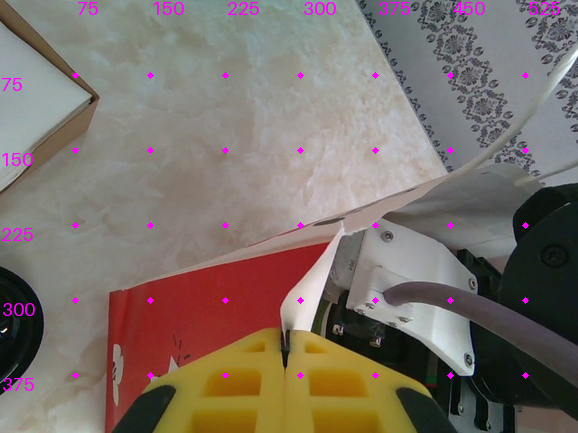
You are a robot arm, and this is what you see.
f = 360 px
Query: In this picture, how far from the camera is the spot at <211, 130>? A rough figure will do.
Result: approx. 370 millimeters
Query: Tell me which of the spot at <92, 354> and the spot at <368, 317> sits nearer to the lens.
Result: the spot at <368, 317>
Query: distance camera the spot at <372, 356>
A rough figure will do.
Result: approx. 189 millimeters
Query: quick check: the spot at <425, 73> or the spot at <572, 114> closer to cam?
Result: the spot at <572, 114>
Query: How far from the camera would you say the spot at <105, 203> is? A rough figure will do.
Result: approx. 297 millimeters
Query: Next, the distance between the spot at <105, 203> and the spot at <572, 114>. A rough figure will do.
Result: approx. 666 millimeters
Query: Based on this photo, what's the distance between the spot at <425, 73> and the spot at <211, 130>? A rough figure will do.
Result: approx. 470 millimeters
